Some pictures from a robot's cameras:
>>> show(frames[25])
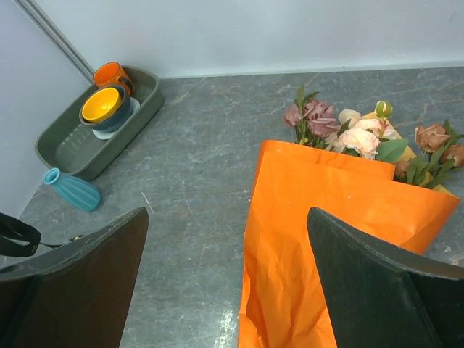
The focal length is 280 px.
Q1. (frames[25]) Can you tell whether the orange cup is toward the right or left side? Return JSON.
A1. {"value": "left"}

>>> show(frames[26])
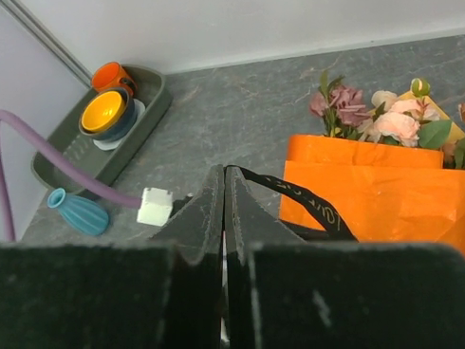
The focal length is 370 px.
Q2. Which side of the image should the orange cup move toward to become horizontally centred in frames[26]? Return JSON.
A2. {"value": "right"}

